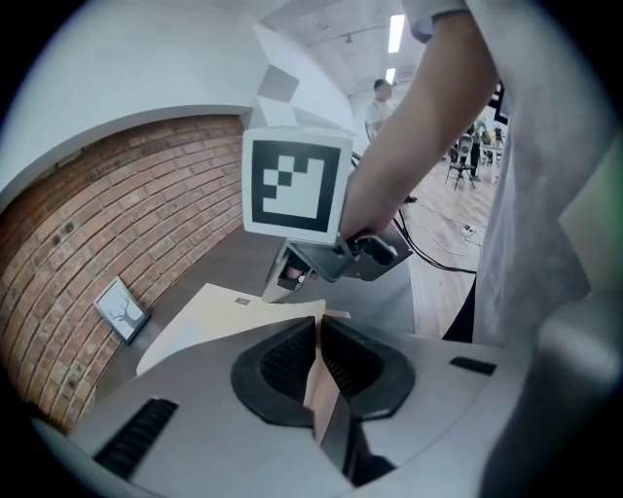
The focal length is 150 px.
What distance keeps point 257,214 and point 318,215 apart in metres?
0.038

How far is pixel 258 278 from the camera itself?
0.343m

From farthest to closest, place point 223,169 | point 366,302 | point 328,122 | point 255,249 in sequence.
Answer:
point 328,122 → point 223,169 → point 255,249 → point 366,302

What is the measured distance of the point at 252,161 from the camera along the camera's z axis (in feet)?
0.235

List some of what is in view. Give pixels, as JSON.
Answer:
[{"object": "thin beige cover", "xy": [224, 310]}]

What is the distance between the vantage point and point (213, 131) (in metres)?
0.598

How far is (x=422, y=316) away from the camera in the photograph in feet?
2.297

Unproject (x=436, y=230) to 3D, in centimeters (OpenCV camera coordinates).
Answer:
(134.6, -18.9, 133.3)

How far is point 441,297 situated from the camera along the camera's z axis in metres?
0.745

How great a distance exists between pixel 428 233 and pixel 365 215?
1.691 meters

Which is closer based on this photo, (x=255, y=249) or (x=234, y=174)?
(x=255, y=249)

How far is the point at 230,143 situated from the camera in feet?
2.308

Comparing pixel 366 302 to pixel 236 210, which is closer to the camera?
pixel 366 302

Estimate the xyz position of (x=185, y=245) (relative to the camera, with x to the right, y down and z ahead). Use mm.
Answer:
(-575, -7, 534)

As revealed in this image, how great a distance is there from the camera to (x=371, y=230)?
0.124m

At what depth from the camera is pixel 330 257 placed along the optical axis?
0.361 ft

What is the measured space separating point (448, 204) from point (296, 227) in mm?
2595

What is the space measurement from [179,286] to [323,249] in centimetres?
64.1
